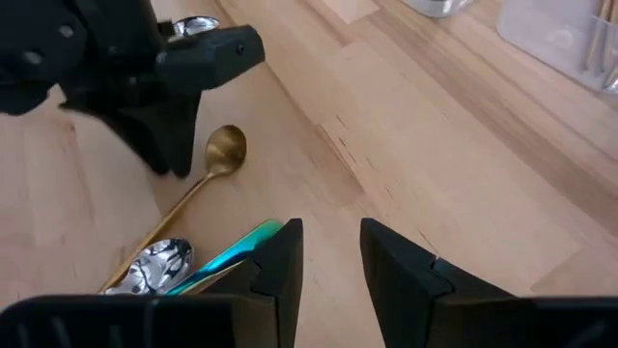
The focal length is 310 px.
Q1. Would turning the camera left swing it toward or away from the silver spoon bowl located at (154, 266)?
(1) away from (2) toward
A1. 2

Q2. If the image centre were the origin and the x-axis pointed left, would the silver spoon bowl located at (154, 266)'s x value be negative or positive?
(1) negative (2) positive
A2. 2

Q3. Suppose the picture were reflected as in a mirror. Where would the gripper sit relative to the teal handle located at (237, 249), right or left?
(1) left (2) right
A3. 1

Q4. Scanning the image from right to left, would you reach the teal handle located at (237, 249) after or before the gripper?
(1) after (2) before
A4. 1

